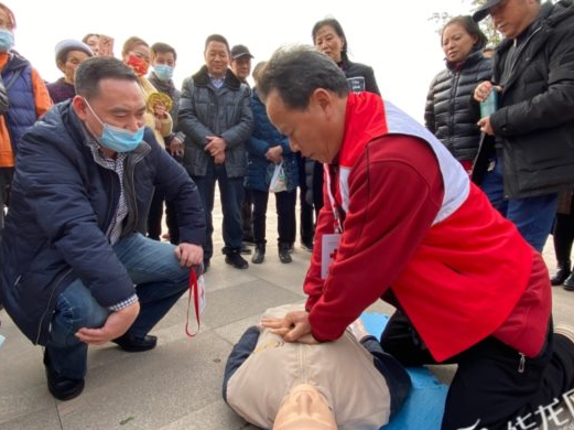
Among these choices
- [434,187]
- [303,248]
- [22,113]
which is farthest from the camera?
[303,248]

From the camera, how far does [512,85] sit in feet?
7.42

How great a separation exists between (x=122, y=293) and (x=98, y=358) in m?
0.70

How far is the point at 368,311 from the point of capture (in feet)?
8.35

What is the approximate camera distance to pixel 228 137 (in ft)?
11.3

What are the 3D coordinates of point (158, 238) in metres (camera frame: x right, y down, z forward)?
(-1.21, 0.22, 3.77)

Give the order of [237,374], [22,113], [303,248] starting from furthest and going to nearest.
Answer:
[303,248] → [22,113] → [237,374]

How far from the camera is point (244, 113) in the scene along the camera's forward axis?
3.61 meters

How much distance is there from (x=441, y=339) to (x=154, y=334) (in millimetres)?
1654

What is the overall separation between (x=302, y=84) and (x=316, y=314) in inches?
30.6

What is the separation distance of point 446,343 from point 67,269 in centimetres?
146

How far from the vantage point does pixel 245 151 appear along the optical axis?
3.63 meters

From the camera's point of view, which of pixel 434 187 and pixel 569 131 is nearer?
pixel 434 187

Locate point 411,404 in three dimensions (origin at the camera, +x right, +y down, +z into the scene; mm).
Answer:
(499, 758, 1595)

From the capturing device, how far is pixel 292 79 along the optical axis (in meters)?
1.27

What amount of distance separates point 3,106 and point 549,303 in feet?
9.23

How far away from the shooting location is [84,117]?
1714 mm

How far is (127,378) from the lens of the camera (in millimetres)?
1849

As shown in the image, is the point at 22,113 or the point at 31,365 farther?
the point at 22,113

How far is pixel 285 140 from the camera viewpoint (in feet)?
12.3

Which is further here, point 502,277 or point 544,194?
point 544,194

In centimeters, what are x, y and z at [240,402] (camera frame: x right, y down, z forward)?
(-17, 69, 146)

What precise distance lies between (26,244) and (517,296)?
1.85 metres
